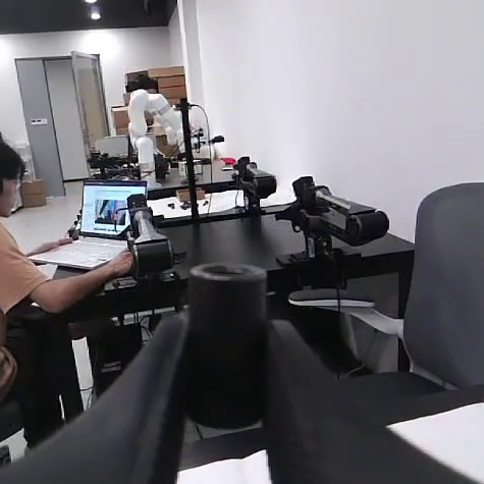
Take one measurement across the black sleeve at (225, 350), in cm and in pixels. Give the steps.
True span ~ 3.6 cm
Endpoints: (223, 428), (228, 264)
Span in the image = sqrt((228 - 223)**2 + (428 - 264)**2) = 164 px
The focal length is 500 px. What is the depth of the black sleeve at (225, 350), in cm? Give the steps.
Depth = focal length * true span / span in the image = 500 * 3.6 / 164 = 11.0 cm
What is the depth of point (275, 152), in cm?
279.0
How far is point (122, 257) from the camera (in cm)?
150.2
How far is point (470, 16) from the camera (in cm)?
121.2
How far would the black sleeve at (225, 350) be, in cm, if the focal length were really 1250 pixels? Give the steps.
Depth = focal length * true span / span in the image = 1250 * 3.6 / 164 = 27.4 cm
